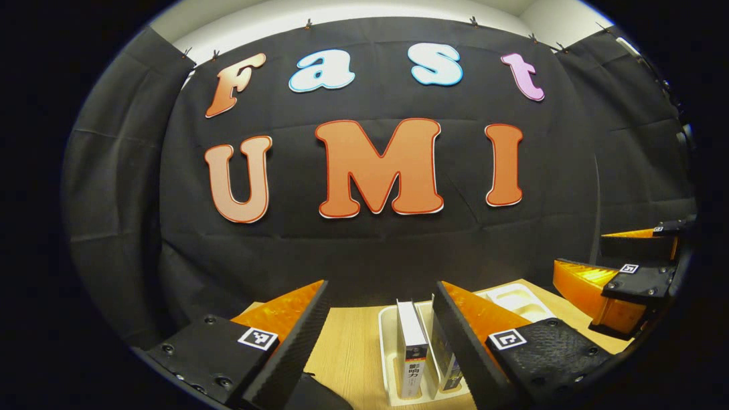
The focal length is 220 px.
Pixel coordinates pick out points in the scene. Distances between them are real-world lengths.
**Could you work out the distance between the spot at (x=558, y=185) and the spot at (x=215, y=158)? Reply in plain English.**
The 3D distance between the spot at (x=558, y=185) and the spot at (x=215, y=158) comes to 1.365 meters.

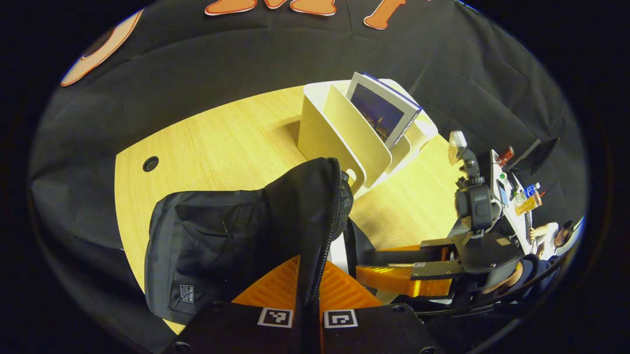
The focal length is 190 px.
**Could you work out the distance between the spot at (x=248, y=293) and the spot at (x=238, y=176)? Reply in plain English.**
The 3D distance between the spot at (x=248, y=293) and the spot at (x=238, y=176) comes to 0.381 meters.

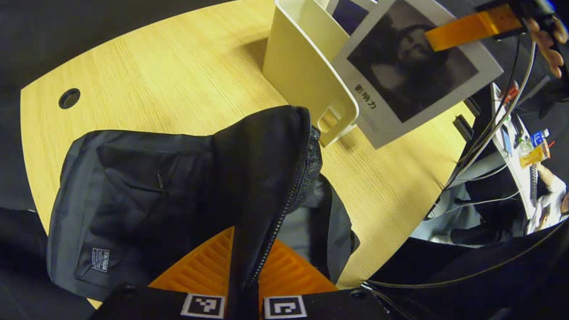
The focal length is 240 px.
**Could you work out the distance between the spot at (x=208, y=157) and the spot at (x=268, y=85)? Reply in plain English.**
The 3D distance between the spot at (x=208, y=157) and the spot at (x=268, y=85) comes to 0.230 meters.

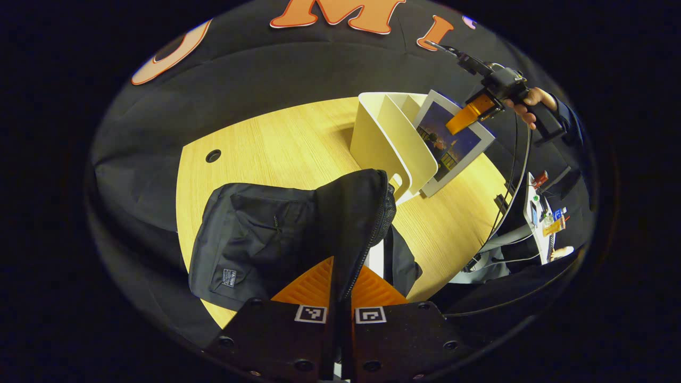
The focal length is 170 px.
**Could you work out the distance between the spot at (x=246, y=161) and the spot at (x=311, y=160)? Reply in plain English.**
The 3D distance between the spot at (x=246, y=161) and the spot at (x=311, y=160) comes to 0.195 meters.

